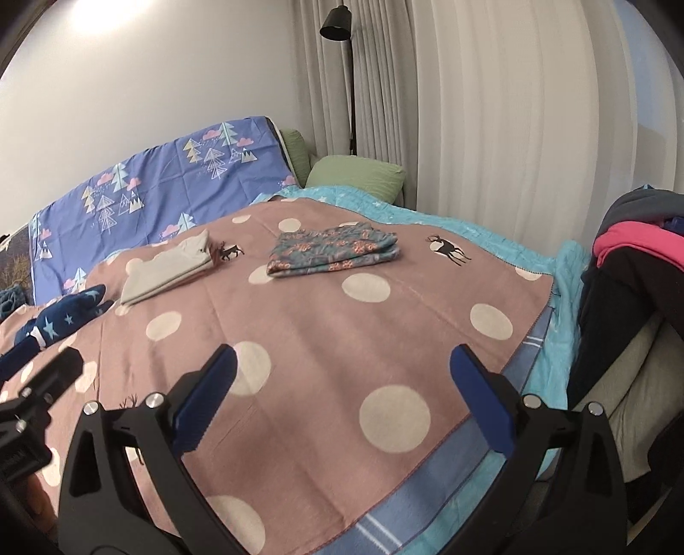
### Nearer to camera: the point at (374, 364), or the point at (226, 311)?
the point at (374, 364)

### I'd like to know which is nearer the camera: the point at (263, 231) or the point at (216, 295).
the point at (216, 295)

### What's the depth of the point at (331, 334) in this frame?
approximately 13.7 inches

